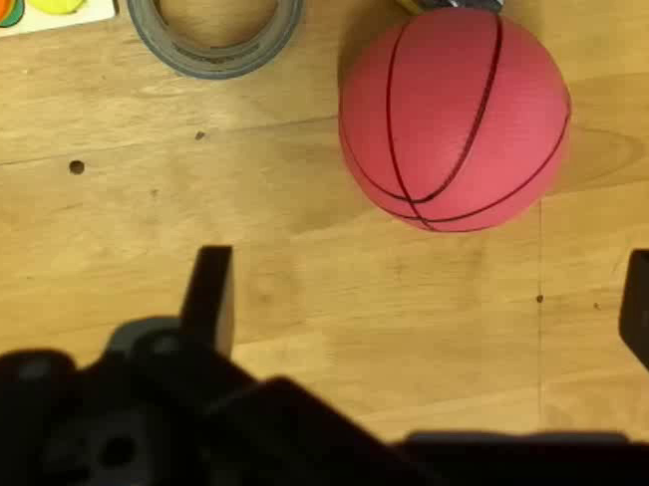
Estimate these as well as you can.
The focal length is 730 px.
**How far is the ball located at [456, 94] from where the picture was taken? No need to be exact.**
It's 33 centimeters away.

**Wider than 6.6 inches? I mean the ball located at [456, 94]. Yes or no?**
no

